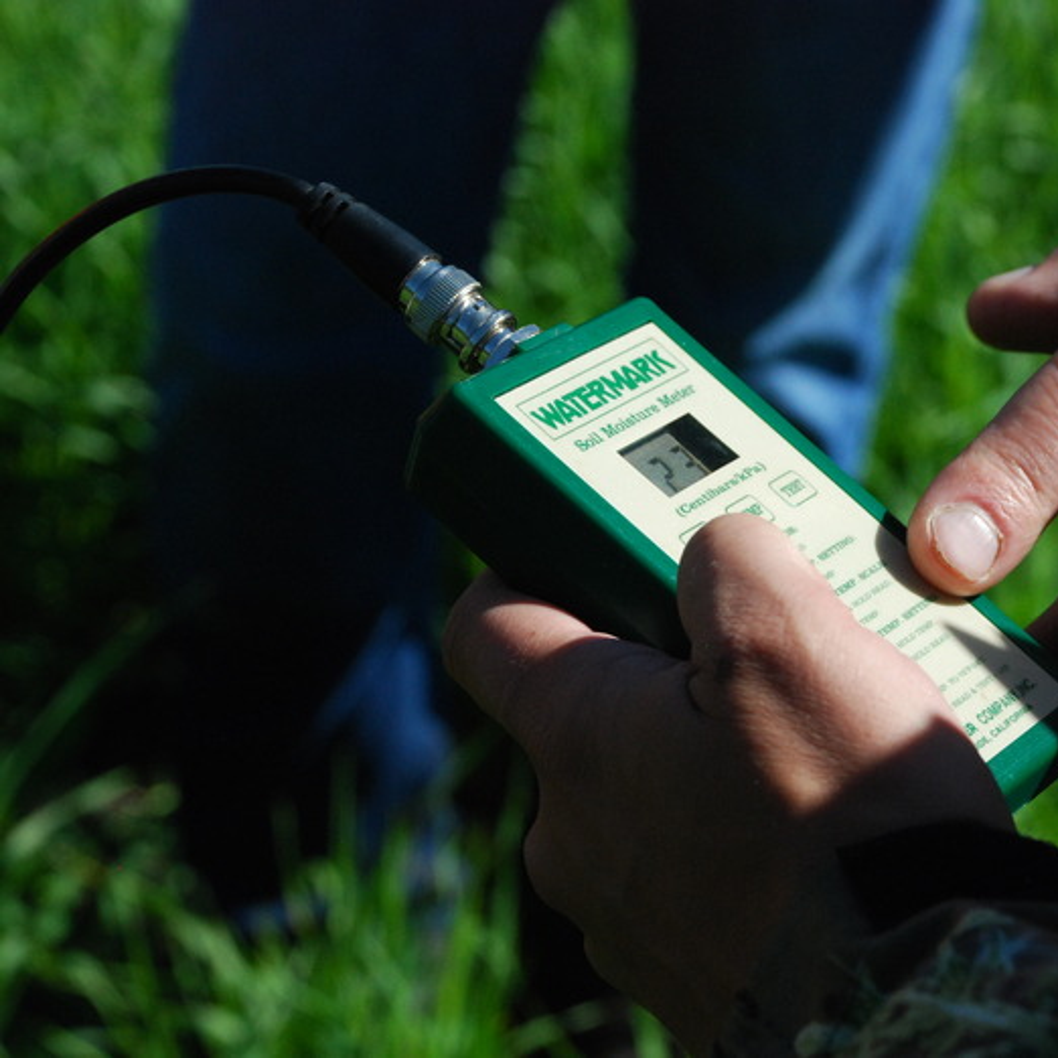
**Determine whether the cable connector is narrower than 33 millimeters.**
yes

